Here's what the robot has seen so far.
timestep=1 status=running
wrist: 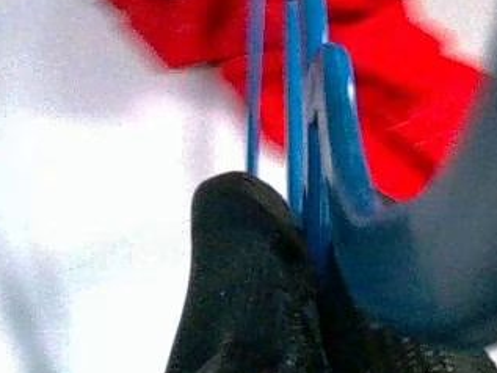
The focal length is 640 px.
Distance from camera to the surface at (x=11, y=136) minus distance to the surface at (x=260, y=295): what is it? 0.151 m
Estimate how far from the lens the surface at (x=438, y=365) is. 0.062 m
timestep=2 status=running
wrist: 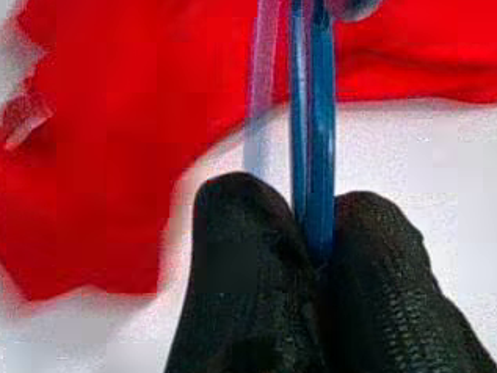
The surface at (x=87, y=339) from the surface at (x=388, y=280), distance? 0.185 m
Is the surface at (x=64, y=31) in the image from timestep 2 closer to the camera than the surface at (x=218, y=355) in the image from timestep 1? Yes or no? No
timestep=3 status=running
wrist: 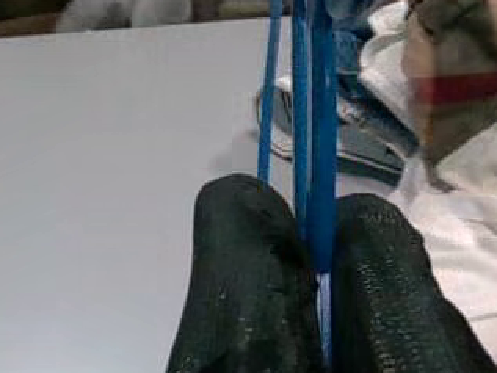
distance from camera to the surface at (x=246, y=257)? 0.072 m
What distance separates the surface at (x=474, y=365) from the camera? 0.063 m
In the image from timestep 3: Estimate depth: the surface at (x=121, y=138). 0.529 m
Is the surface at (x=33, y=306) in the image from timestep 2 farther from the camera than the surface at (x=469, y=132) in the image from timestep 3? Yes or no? No
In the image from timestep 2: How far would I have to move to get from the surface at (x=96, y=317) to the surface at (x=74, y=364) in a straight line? 0.019 m
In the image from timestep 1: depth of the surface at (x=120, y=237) 0.217 m
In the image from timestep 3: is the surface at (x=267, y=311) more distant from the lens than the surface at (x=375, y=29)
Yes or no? No
